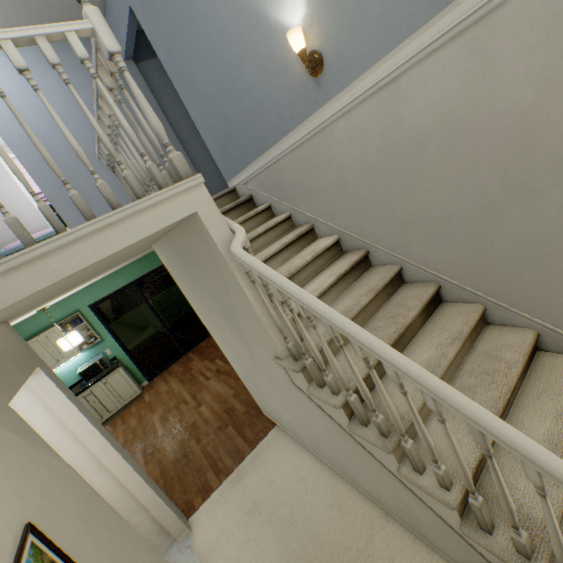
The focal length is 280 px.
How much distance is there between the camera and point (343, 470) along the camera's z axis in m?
2.35

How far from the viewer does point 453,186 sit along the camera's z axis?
1.69 m

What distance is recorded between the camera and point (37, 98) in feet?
11.1

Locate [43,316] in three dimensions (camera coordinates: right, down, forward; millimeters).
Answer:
(-4643, 678, 5492)

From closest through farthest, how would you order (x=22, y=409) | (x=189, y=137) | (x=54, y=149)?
(x=22, y=409)
(x=54, y=149)
(x=189, y=137)

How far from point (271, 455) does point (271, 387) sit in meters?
1.02

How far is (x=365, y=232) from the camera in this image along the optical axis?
2.38 meters

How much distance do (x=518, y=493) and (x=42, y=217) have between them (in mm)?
6968

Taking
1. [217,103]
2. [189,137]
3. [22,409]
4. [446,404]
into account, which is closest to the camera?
[446,404]

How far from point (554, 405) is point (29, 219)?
714 centimetres

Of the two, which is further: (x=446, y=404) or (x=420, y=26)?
(x=420, y=26)

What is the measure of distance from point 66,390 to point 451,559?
116 inches

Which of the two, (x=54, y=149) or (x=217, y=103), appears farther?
(x=54, y=149)

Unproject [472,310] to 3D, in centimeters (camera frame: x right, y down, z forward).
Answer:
(133, 20, 196)

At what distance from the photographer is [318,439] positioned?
2379 mm

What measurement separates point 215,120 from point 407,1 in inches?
84.9

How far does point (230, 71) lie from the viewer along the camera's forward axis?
2482mm

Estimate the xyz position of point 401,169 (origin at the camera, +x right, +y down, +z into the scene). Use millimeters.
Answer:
(796, -743, 1865)

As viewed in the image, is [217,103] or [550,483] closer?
[550,483]

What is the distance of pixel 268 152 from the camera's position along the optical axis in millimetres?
2703

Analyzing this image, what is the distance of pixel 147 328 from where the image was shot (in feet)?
41.5

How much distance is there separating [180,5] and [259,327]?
114 inches

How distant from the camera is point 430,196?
1.83 m
